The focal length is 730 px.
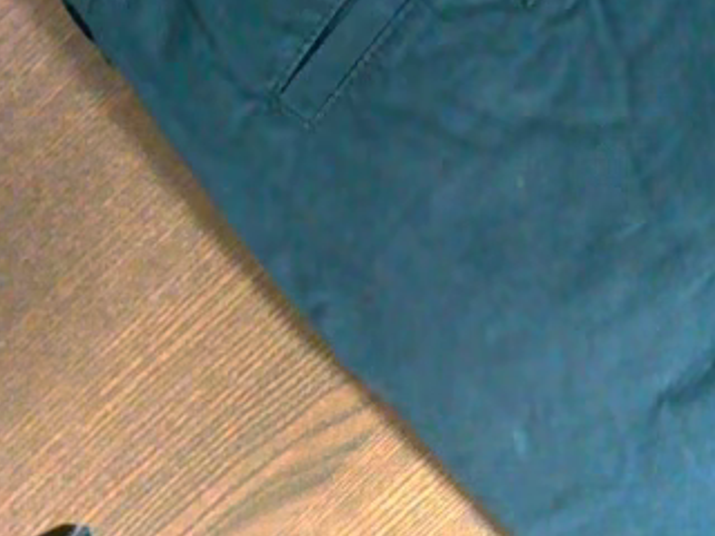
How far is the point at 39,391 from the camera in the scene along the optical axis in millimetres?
248

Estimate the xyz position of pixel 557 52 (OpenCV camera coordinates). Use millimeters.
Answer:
(63, -68, 225)

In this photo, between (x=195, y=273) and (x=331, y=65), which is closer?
(x=331, y=65)

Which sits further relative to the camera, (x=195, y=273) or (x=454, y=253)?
(x=195, y=273)

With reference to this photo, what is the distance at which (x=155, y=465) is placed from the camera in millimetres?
250

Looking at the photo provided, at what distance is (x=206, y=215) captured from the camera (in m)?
0.248

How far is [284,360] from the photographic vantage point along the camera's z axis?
0.249 meters

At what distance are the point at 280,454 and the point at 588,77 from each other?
0.529 ft

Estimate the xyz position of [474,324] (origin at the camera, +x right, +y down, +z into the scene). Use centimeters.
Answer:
(3.8, 1.8, 23.0)

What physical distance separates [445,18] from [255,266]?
0.100m

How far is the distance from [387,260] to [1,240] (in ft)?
0.411

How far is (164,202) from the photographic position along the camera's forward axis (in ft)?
0.812

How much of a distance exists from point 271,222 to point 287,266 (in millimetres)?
14

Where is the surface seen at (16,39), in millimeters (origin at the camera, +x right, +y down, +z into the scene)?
(-107, -72, 245)

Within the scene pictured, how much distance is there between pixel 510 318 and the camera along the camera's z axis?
230 mm

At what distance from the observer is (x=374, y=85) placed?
0.734 feet

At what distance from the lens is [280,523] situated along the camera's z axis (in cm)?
25.1

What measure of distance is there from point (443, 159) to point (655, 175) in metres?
0.070

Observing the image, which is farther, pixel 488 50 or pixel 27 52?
pixel 27 52

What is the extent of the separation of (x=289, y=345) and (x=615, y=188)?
0.394ft

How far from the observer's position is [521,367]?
9.13 inches
